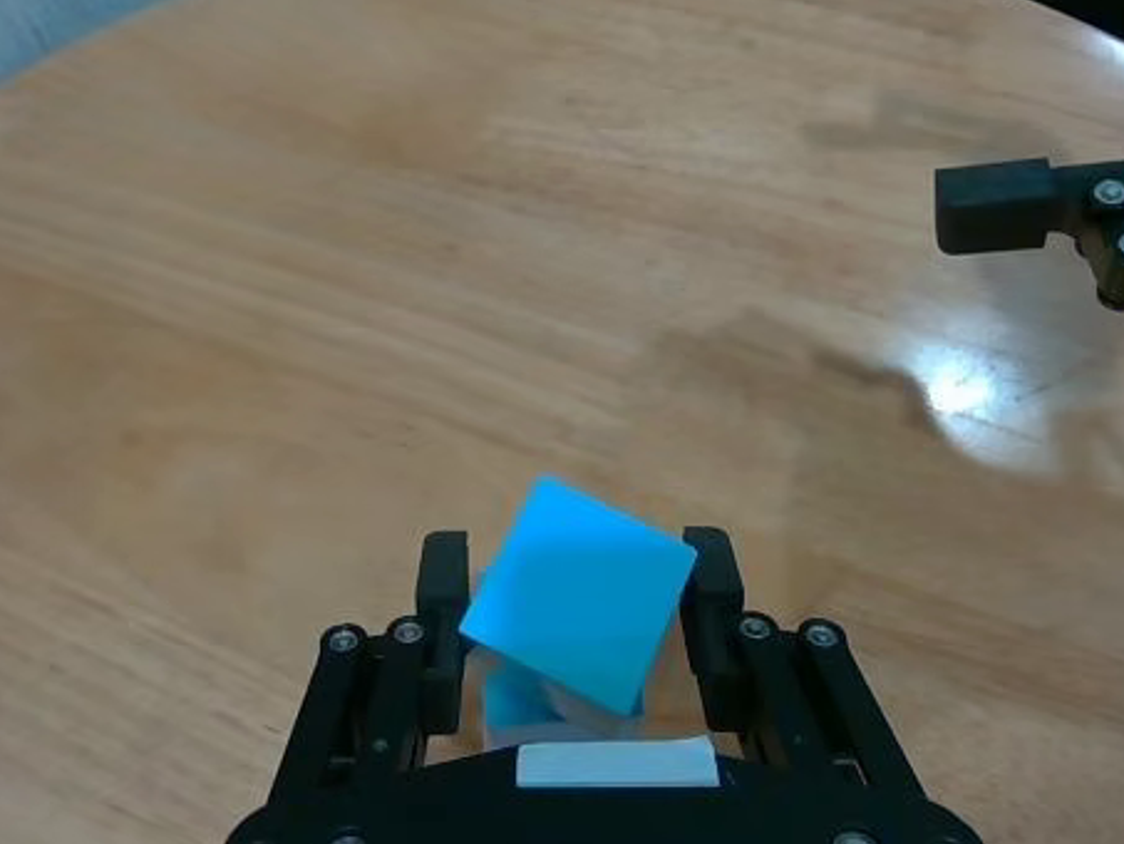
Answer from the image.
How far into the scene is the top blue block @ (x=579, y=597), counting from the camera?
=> Roughly 14.7 cm.
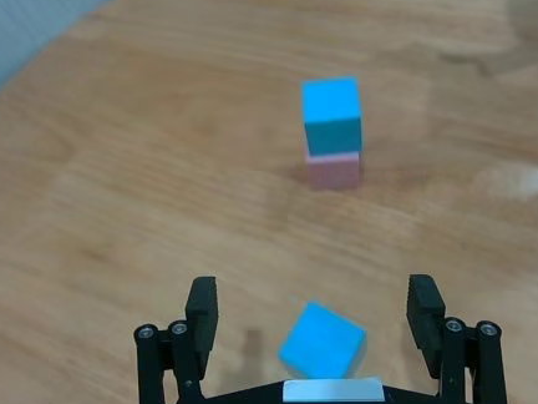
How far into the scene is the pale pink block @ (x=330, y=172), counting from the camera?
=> Roughly 28.5 cm.
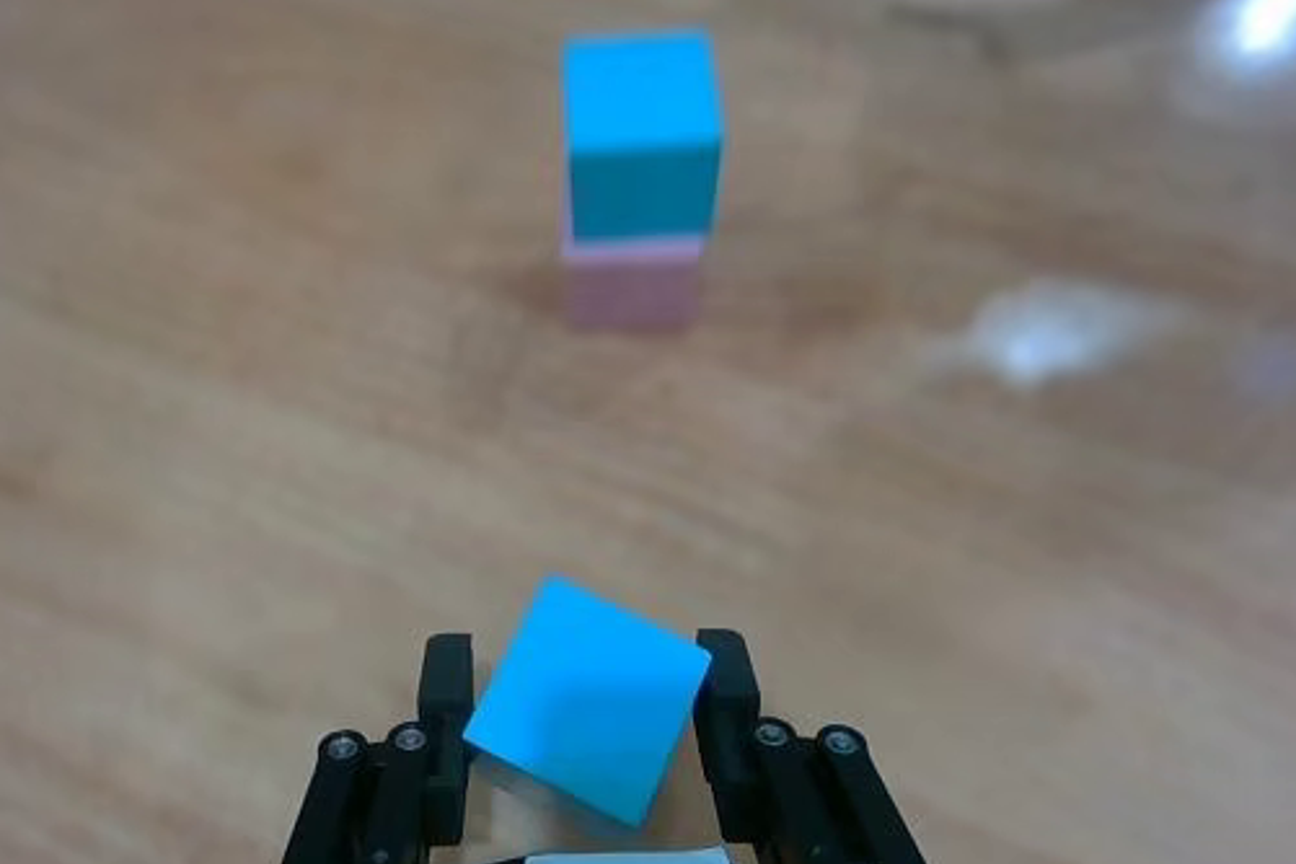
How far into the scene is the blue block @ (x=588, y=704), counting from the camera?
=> Roughly 14.8 cm.
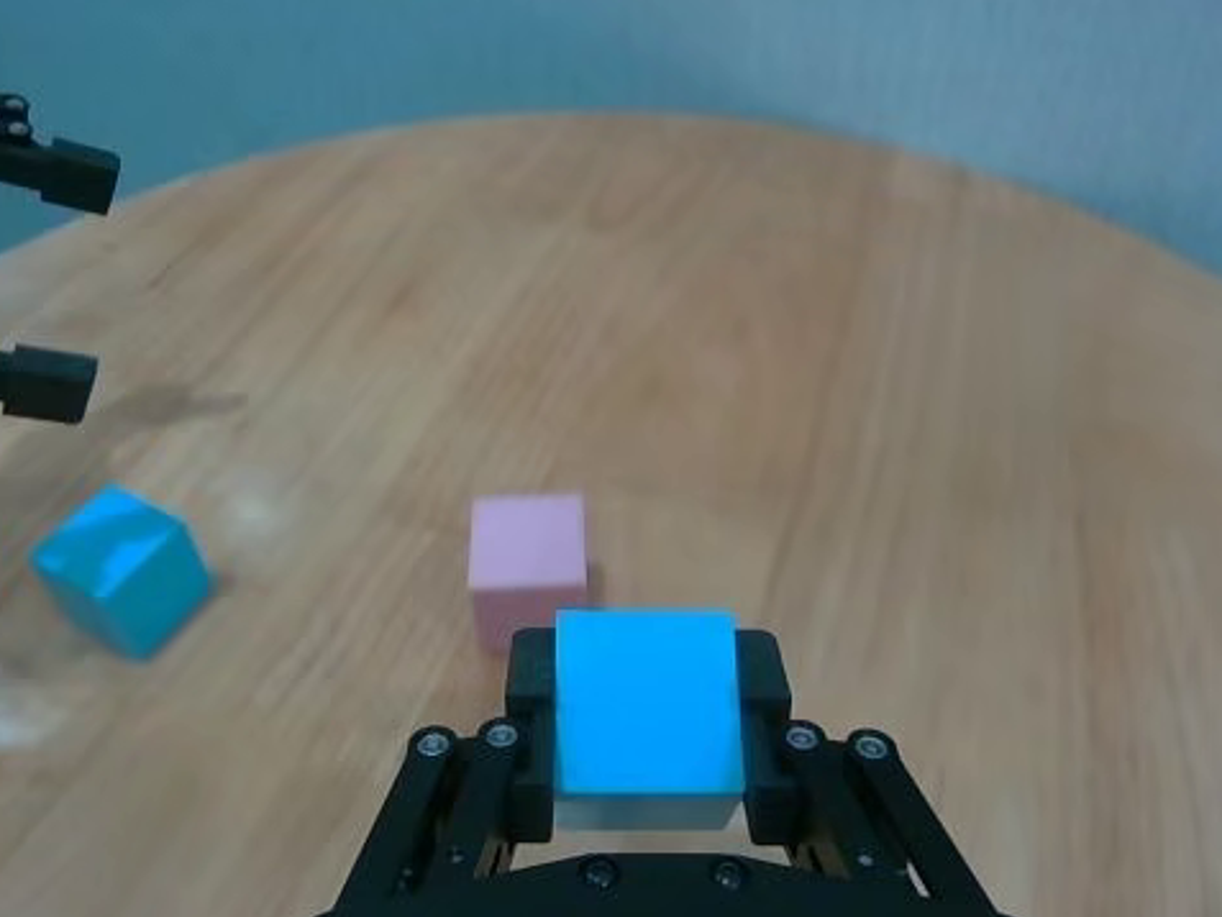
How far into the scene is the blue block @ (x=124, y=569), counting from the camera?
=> Roughly 26.3 cm.
